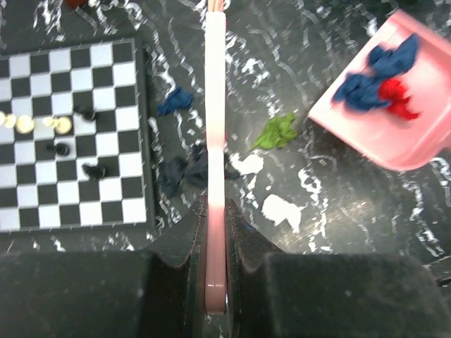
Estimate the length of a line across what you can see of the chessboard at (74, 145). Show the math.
Actual size: about 29.2 cm
Edge pixels: (71, 46), (77, 226)
Size in the image = sqrt((77 - 71)^2 + (226 - 46)^2) = 180 px
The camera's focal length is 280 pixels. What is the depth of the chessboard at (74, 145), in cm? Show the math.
Distance = focal length * actual size / size in the image = 280 * 29.2 / 180 = 45.4 cm
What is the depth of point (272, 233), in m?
0.426
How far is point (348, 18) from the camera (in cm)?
42.1
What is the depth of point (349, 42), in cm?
42.0
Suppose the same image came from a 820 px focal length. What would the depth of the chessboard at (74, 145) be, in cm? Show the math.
Distance = focal length * actual size / size in the image = 820 * 29.2 / 180 = 133.0 cm
